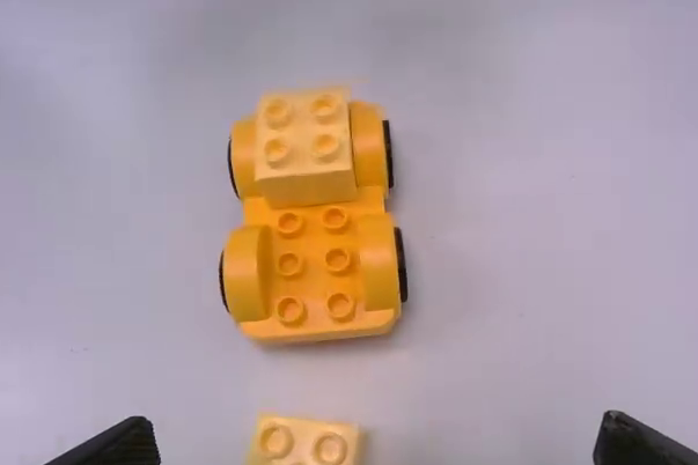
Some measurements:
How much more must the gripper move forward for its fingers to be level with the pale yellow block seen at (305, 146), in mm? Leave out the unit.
81
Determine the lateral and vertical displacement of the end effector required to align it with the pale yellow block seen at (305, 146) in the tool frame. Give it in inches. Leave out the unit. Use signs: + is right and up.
[-0.9, 1.8]
